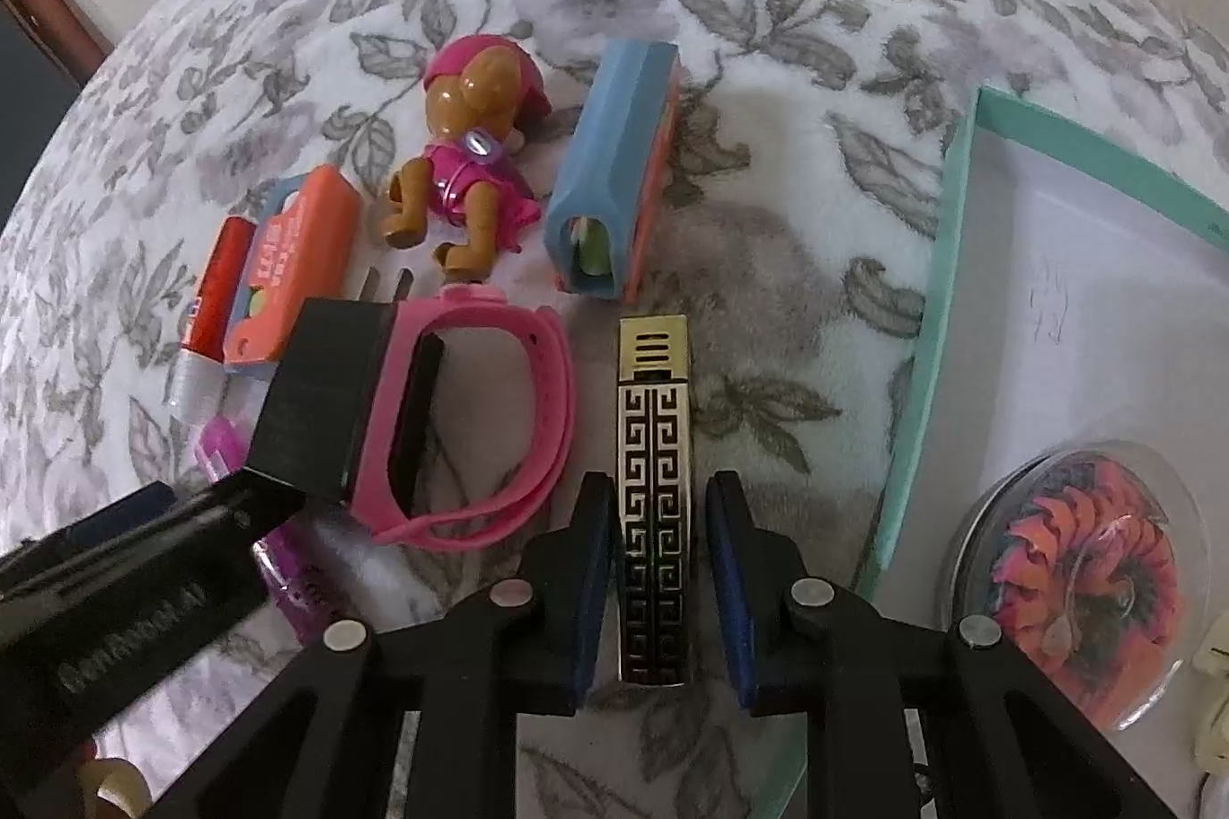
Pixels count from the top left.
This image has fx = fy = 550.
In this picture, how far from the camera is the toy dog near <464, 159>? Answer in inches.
Somewhere near 5.5 inches.

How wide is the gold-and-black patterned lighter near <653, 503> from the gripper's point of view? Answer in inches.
Close to 0.6 inches.

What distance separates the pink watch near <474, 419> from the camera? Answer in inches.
Depth: 5.4 inches.

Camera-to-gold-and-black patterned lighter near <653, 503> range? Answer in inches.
Its depth is about 4.2 inches.

